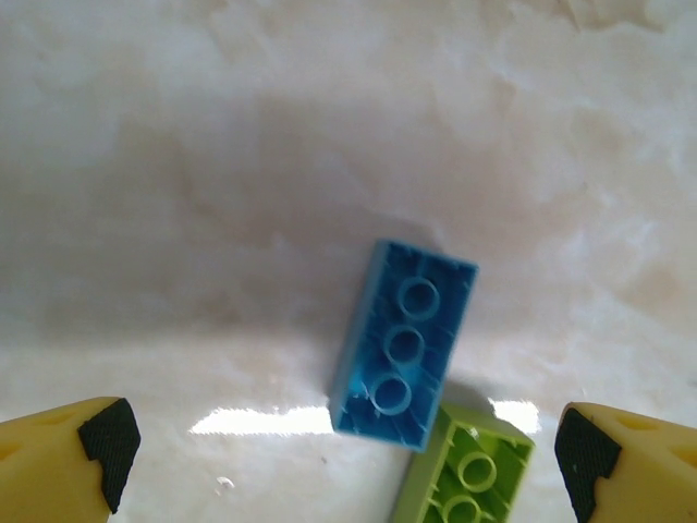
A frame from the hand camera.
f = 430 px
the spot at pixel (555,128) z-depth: 16.2 cm.
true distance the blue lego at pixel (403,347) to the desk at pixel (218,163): 8.8 cm.
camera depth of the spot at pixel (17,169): 14.0 cm.
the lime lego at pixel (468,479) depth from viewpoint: 14.7 cm.
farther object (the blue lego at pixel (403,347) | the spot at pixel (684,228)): The spot at pixel (684,228).
